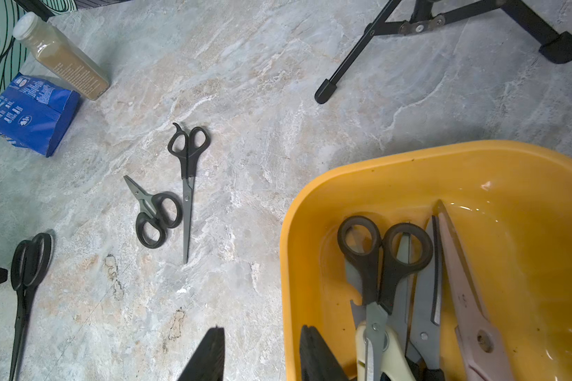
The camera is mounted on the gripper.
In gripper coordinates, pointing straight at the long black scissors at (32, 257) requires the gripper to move down.
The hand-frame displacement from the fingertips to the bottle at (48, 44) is 27.7 cm to the left, 12.7 cm up and 29.6 cm forward.
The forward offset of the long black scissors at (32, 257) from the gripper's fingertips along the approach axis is 18.6 cm.
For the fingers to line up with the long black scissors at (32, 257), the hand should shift 30.3 cm to the left.
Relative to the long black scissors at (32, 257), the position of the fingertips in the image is lower.
